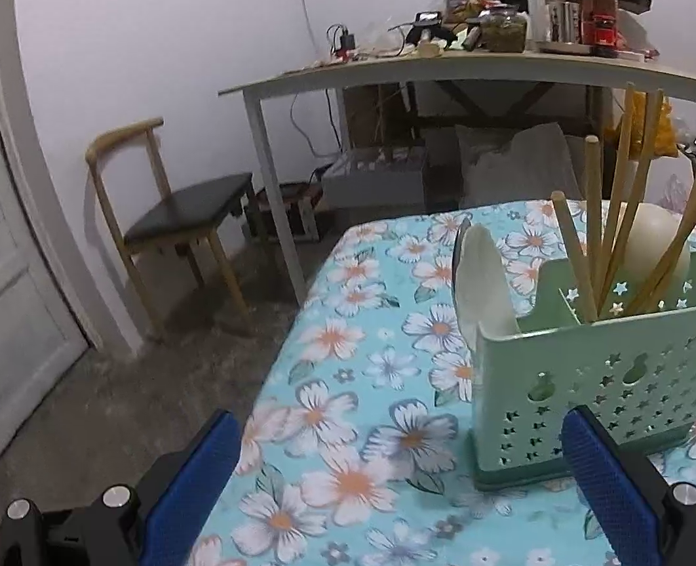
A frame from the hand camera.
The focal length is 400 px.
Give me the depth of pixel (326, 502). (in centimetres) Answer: roughly 25.3 centimetres
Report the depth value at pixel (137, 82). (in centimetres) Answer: roughly 115.9 centimetres
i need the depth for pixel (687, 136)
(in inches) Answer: roughly 52.0 inches
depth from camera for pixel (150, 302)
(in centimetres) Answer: roughly 121.2 centimetres
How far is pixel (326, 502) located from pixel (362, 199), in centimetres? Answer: roughly 99.0 centimetres
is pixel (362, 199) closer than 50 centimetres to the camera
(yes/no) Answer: no
